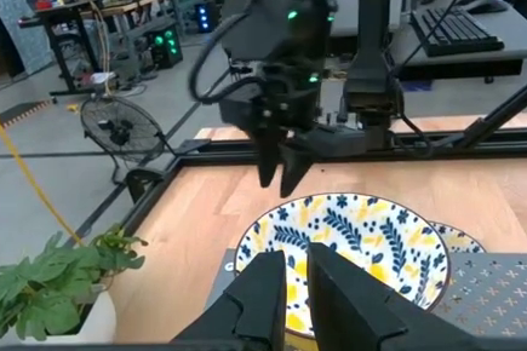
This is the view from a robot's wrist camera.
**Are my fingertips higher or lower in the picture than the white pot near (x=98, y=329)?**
Higher

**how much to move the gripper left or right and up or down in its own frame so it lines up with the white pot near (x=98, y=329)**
Left 16.9 cm / down 21.6 cm

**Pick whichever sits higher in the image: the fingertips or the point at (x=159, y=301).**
The fingertips

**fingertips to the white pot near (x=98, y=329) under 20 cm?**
No

